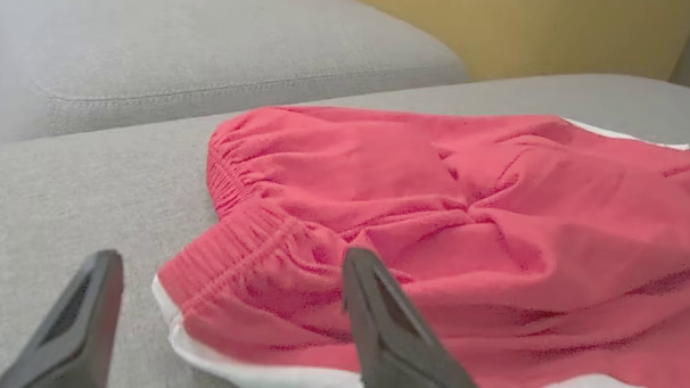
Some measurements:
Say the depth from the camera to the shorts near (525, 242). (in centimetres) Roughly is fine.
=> 20
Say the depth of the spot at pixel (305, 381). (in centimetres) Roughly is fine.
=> 17
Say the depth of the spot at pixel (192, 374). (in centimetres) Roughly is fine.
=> 18
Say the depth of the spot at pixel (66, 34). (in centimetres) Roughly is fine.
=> 59
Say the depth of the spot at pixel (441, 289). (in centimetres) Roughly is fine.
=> 18
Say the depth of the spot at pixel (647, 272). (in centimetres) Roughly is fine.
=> 22
